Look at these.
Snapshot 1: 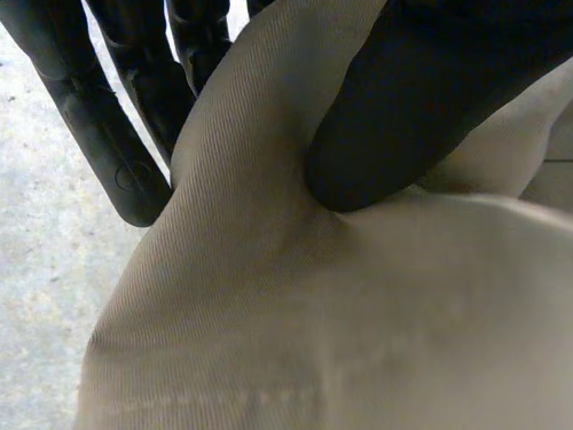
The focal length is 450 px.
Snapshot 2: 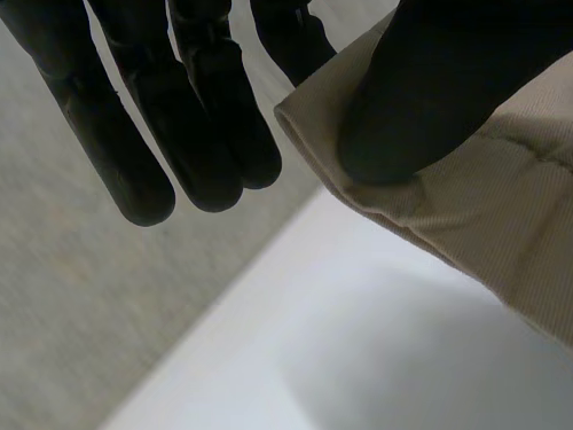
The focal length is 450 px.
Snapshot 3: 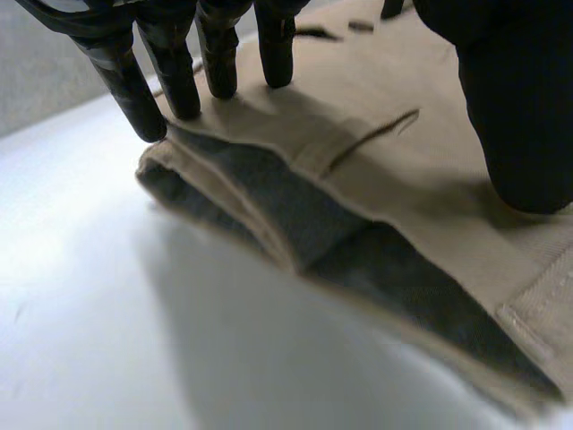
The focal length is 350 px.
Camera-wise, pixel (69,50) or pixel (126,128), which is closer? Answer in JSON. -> {"value": "pixel (126,128)"}
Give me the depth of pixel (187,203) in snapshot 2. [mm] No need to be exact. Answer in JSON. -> {"value_mm": 514}
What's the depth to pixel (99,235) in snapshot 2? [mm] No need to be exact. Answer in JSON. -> {"value_mm": 490}
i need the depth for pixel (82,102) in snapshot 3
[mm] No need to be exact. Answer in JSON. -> {"value_mm": 587}
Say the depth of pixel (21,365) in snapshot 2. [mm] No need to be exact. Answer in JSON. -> {"value_mm": 476}
